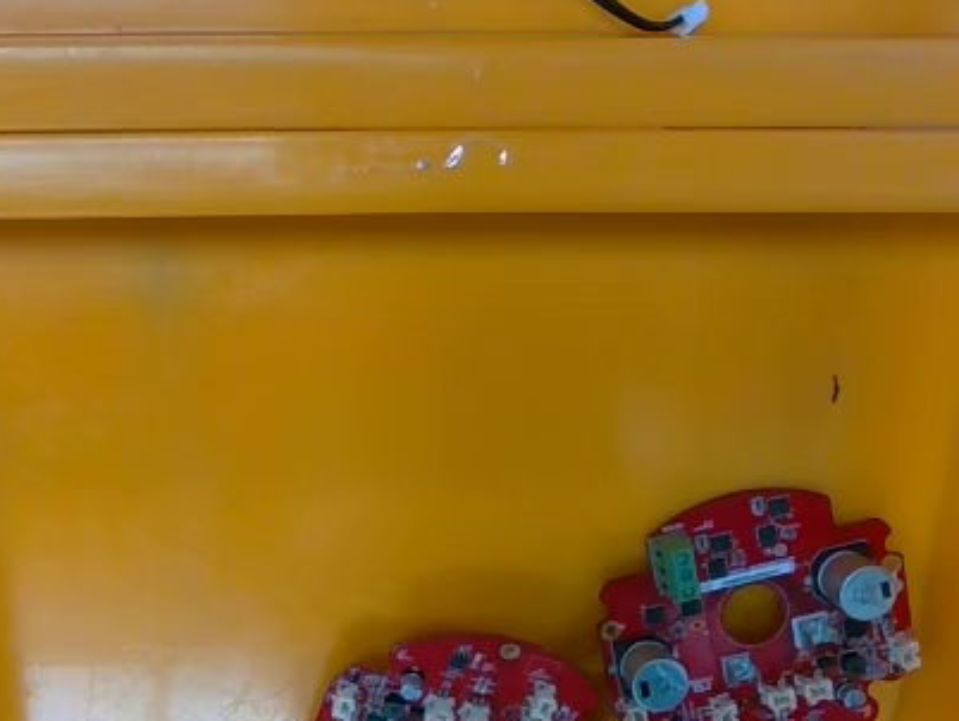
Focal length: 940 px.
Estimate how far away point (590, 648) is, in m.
0.288
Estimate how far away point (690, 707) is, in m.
0.282
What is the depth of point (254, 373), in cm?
25.3
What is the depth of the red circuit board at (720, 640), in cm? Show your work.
Actual span ~ 9.1 cm
Endpoints: (608, 663), (907, 604)
Apparent span = sqrt((907 - 608)**2 + (663 - 604)**2) = 305 px
Depth = focal length * actual span / apparent span = 940 * 9.1 / 305 = 28.0 cm
